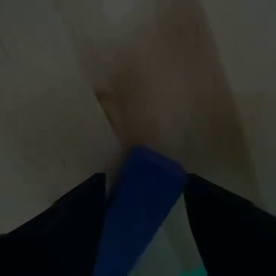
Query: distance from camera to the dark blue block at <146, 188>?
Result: 98 millimeters
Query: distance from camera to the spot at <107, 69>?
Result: 97 millimeters
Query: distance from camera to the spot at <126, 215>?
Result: 100 millimeters
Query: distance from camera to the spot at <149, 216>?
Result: 100 millimeters
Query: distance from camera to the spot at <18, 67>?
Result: 96 millimeters
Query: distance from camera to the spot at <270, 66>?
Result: 97 millimeters
